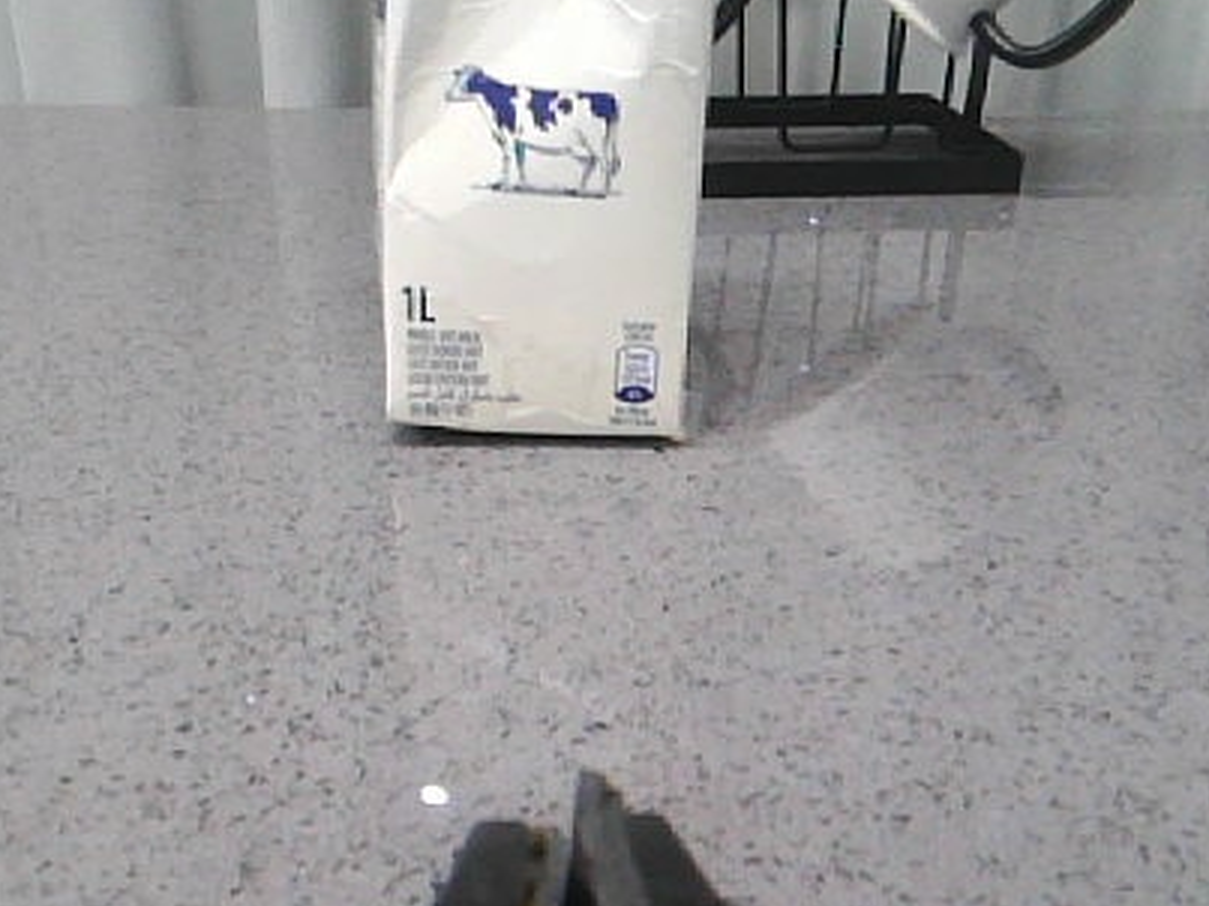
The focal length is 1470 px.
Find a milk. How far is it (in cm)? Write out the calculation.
Position in the image: (541, 43)
Endpoints: (380, 173), (698, 180)
Apparent span = √((698 - 380)² + (180 - 173)²) = 318 px
Actual span ≈ 7.2 cm
Distance = focal length × actual span / apparent span = 1470 × 7.2 / 318 = 33.3 cm
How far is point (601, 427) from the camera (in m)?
0.360
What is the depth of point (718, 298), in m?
0.472
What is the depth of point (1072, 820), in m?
0.234
